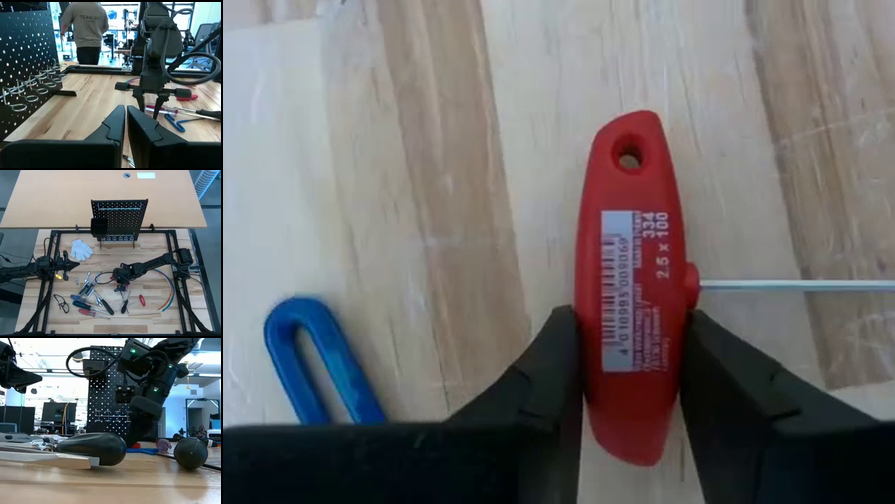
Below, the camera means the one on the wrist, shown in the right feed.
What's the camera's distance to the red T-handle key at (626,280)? ~9 cm
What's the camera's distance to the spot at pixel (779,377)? ~7 cm
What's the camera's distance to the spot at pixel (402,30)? ~11 cm
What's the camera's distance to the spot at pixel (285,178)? ~11 cm
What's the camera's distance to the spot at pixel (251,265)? ~11 cm
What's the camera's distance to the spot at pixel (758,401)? ~6 cm
